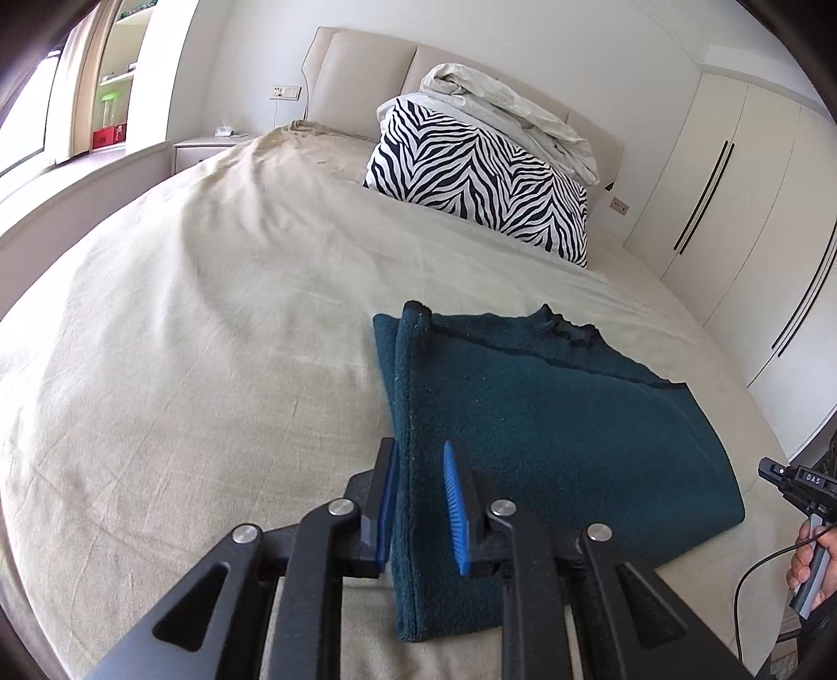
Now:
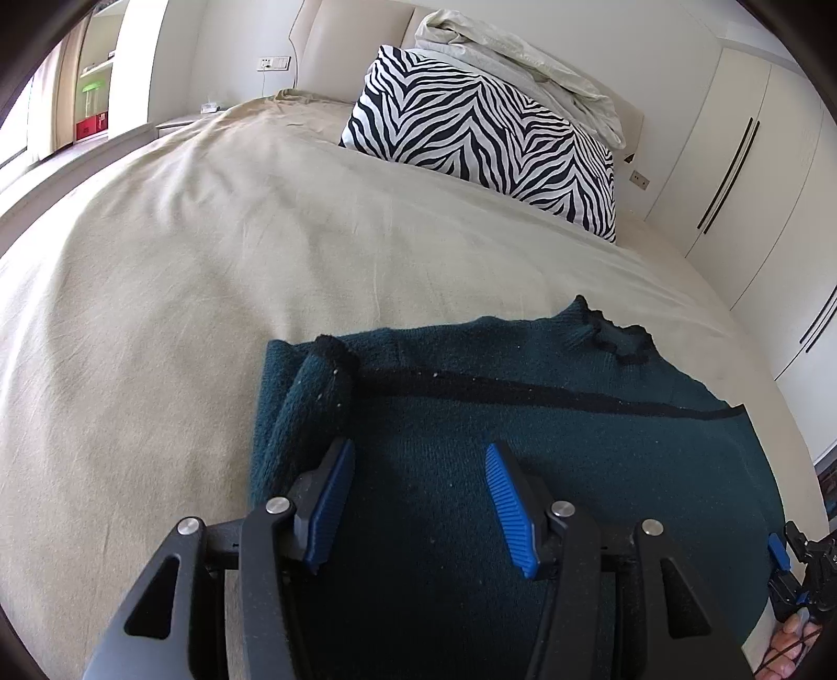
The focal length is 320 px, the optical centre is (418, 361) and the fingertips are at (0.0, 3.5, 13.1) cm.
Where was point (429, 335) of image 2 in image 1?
[457, 320]
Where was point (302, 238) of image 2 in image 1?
[370, 262]
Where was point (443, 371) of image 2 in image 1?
[467, 337]
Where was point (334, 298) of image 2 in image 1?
[400, 299]
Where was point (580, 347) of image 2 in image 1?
[545, 334]
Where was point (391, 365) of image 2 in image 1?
[436, 332]
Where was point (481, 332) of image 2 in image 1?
[485, 320]
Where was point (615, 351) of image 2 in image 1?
[569, 338]
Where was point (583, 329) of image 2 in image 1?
[546, 323]
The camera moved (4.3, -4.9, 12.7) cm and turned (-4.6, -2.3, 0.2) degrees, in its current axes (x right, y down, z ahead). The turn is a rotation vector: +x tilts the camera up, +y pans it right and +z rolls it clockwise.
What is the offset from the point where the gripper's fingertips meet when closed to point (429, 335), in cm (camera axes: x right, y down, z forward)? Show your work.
Same point in image 1: (457, 320)
Lens distortion: small
With the camera's turn undone = (457, 320) rotated by (4.6, 2.3, -0.2) degrees = (471, 293)
Parallax in x = 471 − 429 = 42 px
Pixels from centre = 471 − 418 = 53 px
Depth = (focal length × move right − pixels from centre × move ahead) ÷ parallax = (320 × 4.3 − 53 × 12.7) ÷ 42 = (1376 − 673.1) ÷ 42 = 702.9 ÷ 42 = 16.7 cm
Right of the camera = (x − centre x) × depth ÷ focal length = (429 − 418) × 16.7 ÷ 320 = 0.6 cm
Down from the camera = (y − centre y) × depth ÷ focal length = (335 − 361) × 16.7 ÷ 320 = -1.4 cm
From the fingertips = (right, down, depth) − fingertips = (0.6, -1.4, 16.7) − (0.0, 3.5, 13.1) = (0.6, -4.9, 3.6) cm
If I closed now, would that point be between the fingertips? no
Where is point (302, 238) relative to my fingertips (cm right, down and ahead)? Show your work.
Same point in image 1: (370, 262)
Lens distortion: too large to triangulate
Estimated depth ≈ 20.9 cm
Right of the camera ≈ -8.5 cm
Down from the camera ≈ -9.0 cm
From the fingertips = (right, down, depth) − fingertips = (-8.5, -9.0, 20.9) − (0.0, 3.5, 13.1) = (-8.5, -12.5, 7.8) cm
If I closed now, would that point be between the fingertips? no
